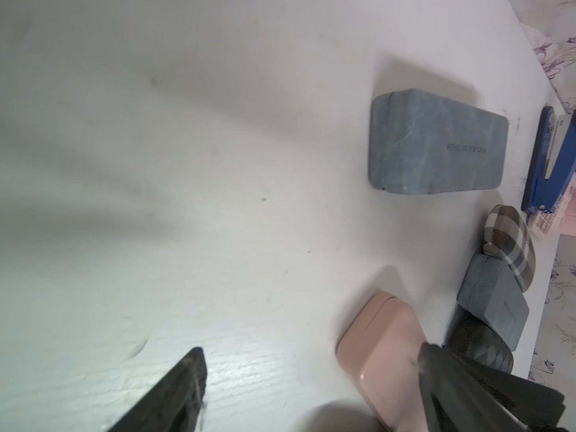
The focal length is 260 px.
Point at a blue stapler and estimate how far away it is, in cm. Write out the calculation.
Pixel: (562, 144)
Opposite edges: (548, 212), (569, 115)
Apparent size = √((569 − 548)² + (212 − 115)²) = 99 px
Actual size ≈ 13.9 cm
Distance = focal length × actual size ÷ apparent size = 260 × 13.9 ÷ 99 = 36.5 cm
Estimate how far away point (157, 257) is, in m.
0.128
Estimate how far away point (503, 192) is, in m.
0.361
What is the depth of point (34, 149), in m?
0.100
